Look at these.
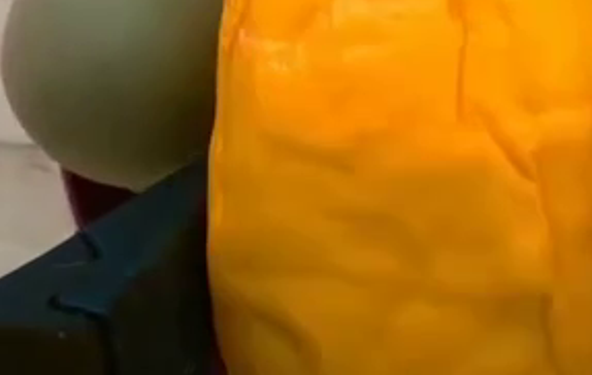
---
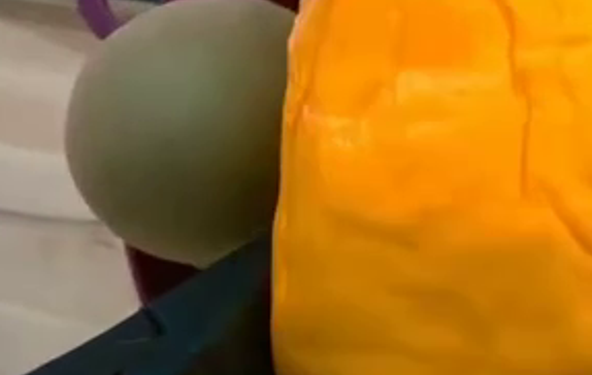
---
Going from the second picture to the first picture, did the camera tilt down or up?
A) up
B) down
B
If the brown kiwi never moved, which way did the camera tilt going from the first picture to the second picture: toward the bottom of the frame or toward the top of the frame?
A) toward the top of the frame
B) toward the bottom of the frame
A
